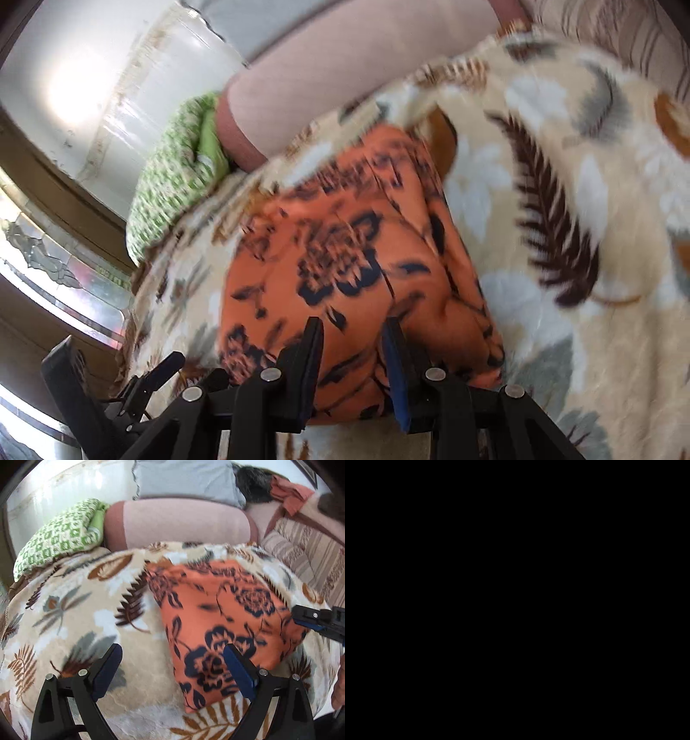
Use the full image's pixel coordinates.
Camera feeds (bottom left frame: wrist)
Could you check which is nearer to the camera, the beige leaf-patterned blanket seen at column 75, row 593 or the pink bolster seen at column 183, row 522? beige leaf-patterned blanket
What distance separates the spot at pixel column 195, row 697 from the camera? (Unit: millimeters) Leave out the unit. 112
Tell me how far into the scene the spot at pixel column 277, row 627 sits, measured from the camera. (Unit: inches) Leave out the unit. 6.0
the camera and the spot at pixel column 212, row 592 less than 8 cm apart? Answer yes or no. No
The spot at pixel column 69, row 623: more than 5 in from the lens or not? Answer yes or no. Yes
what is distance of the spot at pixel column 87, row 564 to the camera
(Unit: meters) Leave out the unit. 0.367
